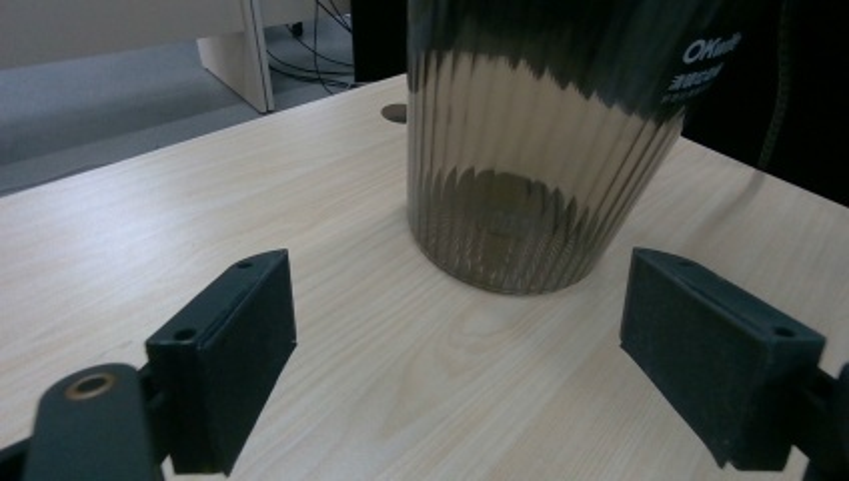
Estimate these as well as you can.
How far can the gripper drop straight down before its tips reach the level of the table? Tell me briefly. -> The drop is 16.7 cm.
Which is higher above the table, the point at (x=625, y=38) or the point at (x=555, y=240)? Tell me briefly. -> The point at (x=625, y=38) is higher.
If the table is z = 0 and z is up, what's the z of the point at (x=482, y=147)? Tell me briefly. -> It's 11.8 cm up.
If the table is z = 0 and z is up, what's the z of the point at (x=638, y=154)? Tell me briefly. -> It's 12.9 cm up.
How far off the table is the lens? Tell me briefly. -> The camera is at 25.0 cm.
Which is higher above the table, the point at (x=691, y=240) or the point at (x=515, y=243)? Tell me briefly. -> The point at (x=515, y=243) is higher.
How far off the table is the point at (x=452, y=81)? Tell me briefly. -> Its height is 15.0 cm.
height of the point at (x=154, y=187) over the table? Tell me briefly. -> Its height is 0.0 cm.
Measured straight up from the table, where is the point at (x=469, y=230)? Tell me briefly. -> It's 5.3 cm up.
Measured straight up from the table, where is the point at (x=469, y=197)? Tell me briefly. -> It's 8.0 cm up.
